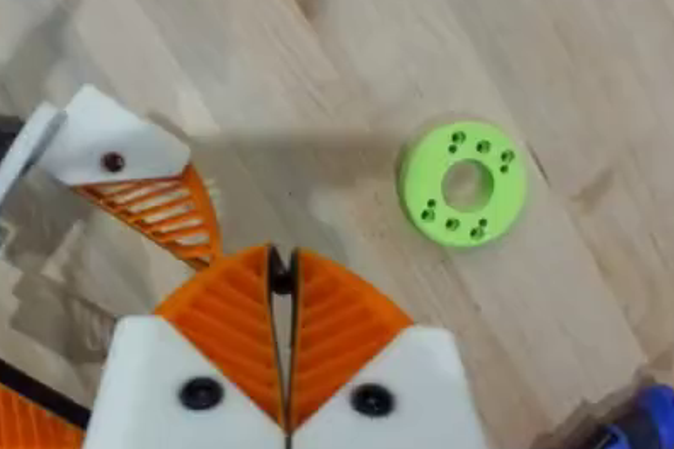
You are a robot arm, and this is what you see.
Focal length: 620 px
Do you know how wide the green holed disc near x=474, y=143 is?
Approximately 8.9 centimeters.

Camera-to-green holed disc near x=474, y=143 range?
Approximately 42.8 centimeters.

